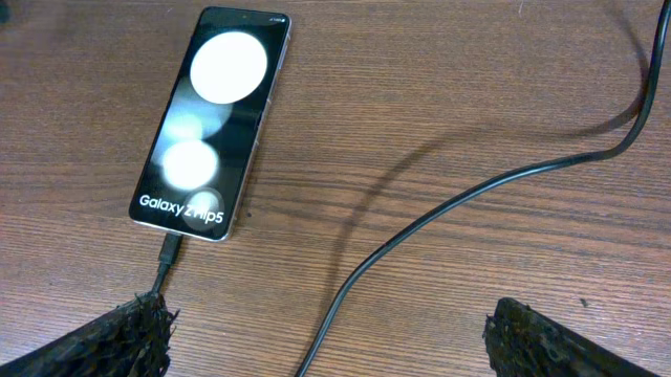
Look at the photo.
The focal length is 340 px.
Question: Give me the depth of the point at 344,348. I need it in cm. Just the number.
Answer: 19.0

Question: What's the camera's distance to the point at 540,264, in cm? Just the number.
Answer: 18.9

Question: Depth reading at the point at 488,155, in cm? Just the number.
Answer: 20.9

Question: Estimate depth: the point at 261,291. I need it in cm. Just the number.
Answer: 20.4

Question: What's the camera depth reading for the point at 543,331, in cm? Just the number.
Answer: 7.3

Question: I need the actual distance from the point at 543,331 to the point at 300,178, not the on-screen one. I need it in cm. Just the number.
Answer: 16.5

